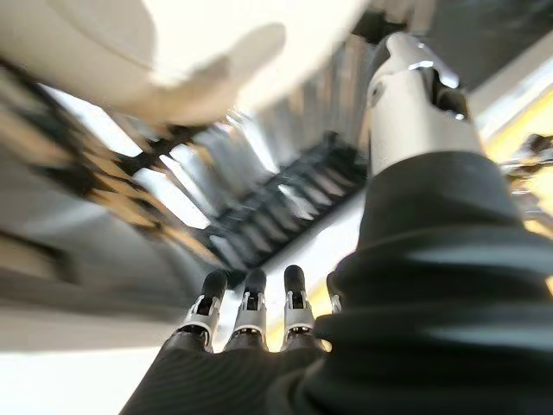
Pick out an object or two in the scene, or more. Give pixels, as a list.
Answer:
- plate (173, 53)

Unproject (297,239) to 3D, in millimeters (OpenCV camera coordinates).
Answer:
(28, 29, 267)

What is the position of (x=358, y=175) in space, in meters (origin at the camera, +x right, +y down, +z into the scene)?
(0.095, -0.039, 0.286)

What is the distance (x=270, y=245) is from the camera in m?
0.26

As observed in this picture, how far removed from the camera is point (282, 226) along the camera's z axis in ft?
0.88

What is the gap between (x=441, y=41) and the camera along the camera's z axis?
366 mm

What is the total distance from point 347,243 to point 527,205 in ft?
0.76

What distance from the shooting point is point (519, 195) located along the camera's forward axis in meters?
0.32

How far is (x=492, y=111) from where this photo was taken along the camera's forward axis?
324 mm

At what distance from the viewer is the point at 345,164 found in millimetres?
289

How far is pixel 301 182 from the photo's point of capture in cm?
28.2

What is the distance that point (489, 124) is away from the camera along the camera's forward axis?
32.9cm
